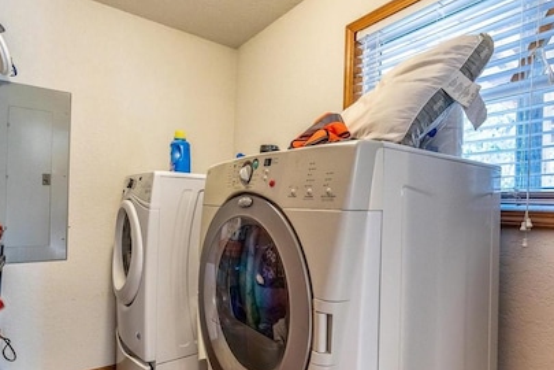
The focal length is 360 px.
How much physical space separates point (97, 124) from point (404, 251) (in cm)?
207

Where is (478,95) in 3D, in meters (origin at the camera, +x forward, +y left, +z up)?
(1.08, -0.61, 0.27)

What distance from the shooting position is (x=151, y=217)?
1706mm

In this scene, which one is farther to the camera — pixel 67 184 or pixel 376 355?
pixel 67 184

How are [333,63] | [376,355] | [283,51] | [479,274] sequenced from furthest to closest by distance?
[283,51] > [333,63] > [479,274] > [376,355]

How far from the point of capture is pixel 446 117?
1149 millimetres

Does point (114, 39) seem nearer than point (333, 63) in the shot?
No

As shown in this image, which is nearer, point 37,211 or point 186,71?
point 37,211

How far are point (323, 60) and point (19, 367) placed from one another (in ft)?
7.85

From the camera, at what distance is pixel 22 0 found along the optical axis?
6.69ft

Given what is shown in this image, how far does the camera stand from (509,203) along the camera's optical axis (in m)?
1.17

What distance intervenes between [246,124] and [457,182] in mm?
1878

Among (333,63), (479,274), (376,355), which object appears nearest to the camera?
(376,355)

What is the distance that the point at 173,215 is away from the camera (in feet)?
5.77

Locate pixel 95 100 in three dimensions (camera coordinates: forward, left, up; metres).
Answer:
(2.24, 1.11, 0.51)

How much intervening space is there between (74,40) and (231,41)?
1024 millimetres

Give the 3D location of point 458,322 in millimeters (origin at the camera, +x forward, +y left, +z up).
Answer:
(940, -497, -376)

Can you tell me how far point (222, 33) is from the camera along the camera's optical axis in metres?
2.57

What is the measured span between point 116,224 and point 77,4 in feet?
4.31

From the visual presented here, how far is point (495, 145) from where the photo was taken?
1.25 m

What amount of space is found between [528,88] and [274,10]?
1.57 metres

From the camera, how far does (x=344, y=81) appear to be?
183 cm

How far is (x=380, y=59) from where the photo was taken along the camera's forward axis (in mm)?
1699
